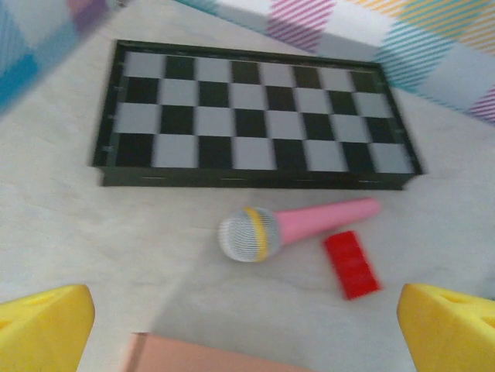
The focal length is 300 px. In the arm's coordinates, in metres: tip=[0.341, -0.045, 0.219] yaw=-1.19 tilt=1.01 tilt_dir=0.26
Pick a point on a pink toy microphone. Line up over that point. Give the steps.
Pink toy microphone: at (294, 229)
Where the gripper would land: (206, 342)
Offset right in the picture ≈ 0.079 m
Offset up in the picture ≈ 0.097 m
Picture right, in the arm's axes = (cos(yaw), sin(yaw)) = (cos(-1.19), sin(-1.19)) = (0.372, -0.928)
Picture up, in the arm's axes = (-sin(yaw), cos(yaw)) = (0.928, 0.372)
Move = offset right * picture right + offset up * picture up = 0.079 * (0.372, -0.928) + 0.097 * (0.928, 0.372) = (0.119, -0.037) m
Goal = tip + move = (0.341, -0.045) + (0.119, -0.037) = (0.460, -0.082) m
Distance to move = sqrt(0.119^2 + (-0.037)^2) = 0.125 m
Lined up before the move (within 0.02 m)? 0.125 >= 0.02, so no
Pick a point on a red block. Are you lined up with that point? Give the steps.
Red block: at (352, 263)
Where the gripper would land: (206, 342)
Offset right in the picture ≈ 0.140 m
Offset up in the picture ≈ 0.071 m
Picture right, in the arm's axes = (cos(yaw), sin(yaw)) = (cos(-1.19), sin(-1.19)) = (0.372, -0.928)
Picture up, in the arm's axes = (-sin(yaw), cos(yaw)) = (0.928, 0.372)
Move = offset right * picture right + offset up * picture up = 0.140 * (0.372, -0.928) + 0.071 * (0.928, 0.372) = (0.118, -0.104) m
Goal = tip + move = (0.341, -0.045) + (0.118, -0.104) = (0.459, -0.149) m
Distance to move = sqrt(0.118^2 + (-0.104)^2) = 0.157 m
Lined up (within 0.02 m)? 0.157 >= 0.02, so no
